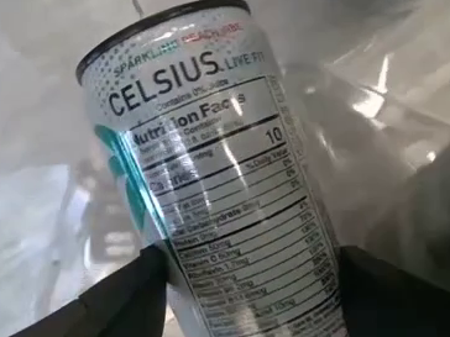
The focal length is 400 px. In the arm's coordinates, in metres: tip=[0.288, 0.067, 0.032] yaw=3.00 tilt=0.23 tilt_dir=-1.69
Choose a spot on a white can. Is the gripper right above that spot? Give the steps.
White can: pixel (218, 208)
Where the gripper would land: (258, 268)
Error right in the image ≈ -0.011 m
Error up in the image ≈ 0.020 m
Image right, in the arm's axes = (cos(yaw), sin(yaw)) = (cos(3.00), sin(3.00)) = (-0.990, 0.141)
Image up, in the arm's axes = (-sin(yaw), cos(yaw)) = (-0.141, -0.990)
Move = error right × image right + error up × image up = -0.011 × (-0.990, 0.141) + 0.020 × (-0.141, -0.990) = (0.008, -0.021) m
New position = tip + move = (0.288, 0.067) + (0.008, -0.021) = (0.296, 0.046) m
Length of the move = √(0.008² + (-0.021)²) = 0.022 m
Lined up (within 0.02 m)? 0.022 ≥ 0.02, so no
